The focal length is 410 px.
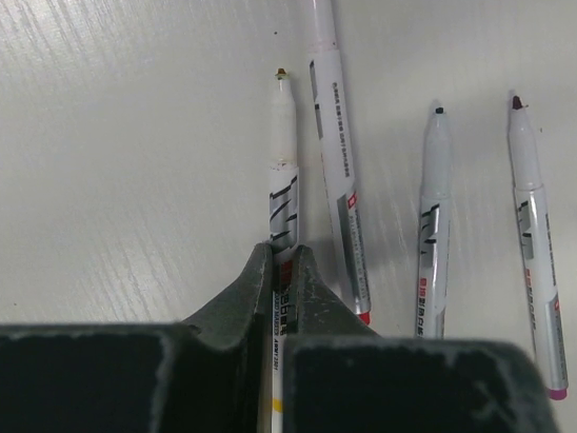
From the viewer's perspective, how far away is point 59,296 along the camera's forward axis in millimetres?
151

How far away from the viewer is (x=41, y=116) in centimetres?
13.0

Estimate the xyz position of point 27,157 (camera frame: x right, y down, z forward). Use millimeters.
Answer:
(-84, -19, 134)

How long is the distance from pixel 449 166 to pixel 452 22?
47 mm

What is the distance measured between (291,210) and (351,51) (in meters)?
0.055

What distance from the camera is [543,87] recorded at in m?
0.136

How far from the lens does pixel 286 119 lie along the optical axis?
0.131 meters

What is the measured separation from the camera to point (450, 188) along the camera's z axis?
0.144 metres

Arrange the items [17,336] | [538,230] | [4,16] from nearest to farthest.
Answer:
[17,336], [4,16], [538,230]

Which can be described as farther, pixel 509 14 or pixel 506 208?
pixel 506 208

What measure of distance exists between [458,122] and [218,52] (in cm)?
8.3

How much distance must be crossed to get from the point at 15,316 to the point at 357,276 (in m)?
0.125

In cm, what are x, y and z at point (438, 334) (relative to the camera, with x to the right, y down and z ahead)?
(5.9, 4.6, 16.0)

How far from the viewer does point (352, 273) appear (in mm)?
150

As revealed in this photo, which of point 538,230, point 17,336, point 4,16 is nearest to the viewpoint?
point 17,336

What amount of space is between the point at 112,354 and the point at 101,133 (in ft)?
0.378

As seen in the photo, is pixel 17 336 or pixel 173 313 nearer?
pixel 17 336

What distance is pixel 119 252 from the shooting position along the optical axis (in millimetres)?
147

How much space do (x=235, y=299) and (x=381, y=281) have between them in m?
0.078

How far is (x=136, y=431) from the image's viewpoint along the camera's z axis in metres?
0.031

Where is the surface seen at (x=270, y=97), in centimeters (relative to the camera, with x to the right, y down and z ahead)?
(-0.6, -3.8, 13.2)

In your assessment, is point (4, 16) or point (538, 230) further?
point (538, 230)

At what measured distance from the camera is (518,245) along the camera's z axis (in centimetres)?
15.6
